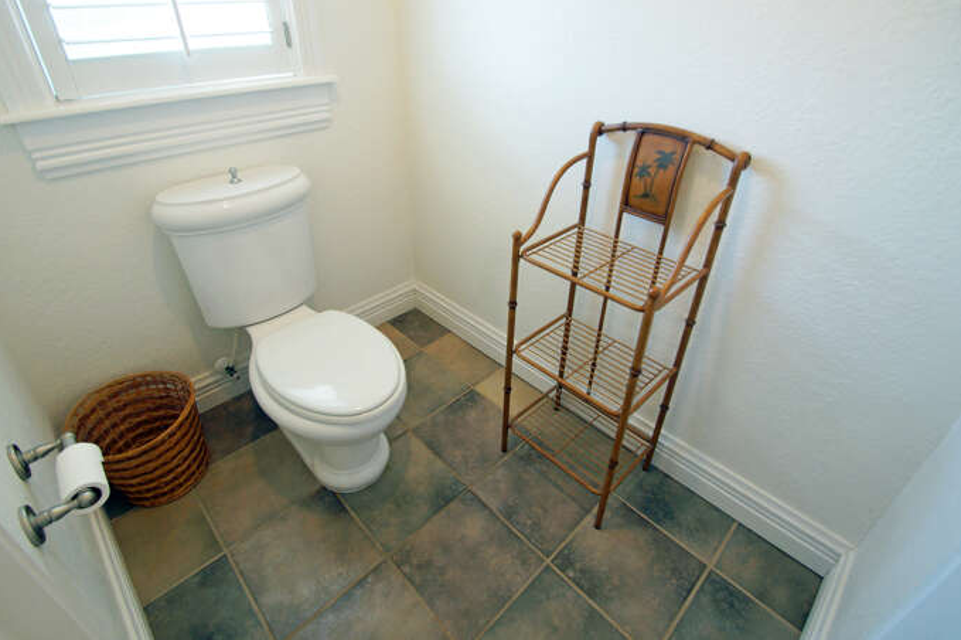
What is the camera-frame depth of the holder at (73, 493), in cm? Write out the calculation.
Edges: (15, 443), (38, 547)
True size across the line of sight ~ 18.3 cm
Size in the image = sqrt((38 - 15)**2 + (547 - 443)**2) = 107 px
Focal length ~ 450 px
Depth = focal length * true size / size in the image = 450 * 18.3 / 107 = 77.0 cm
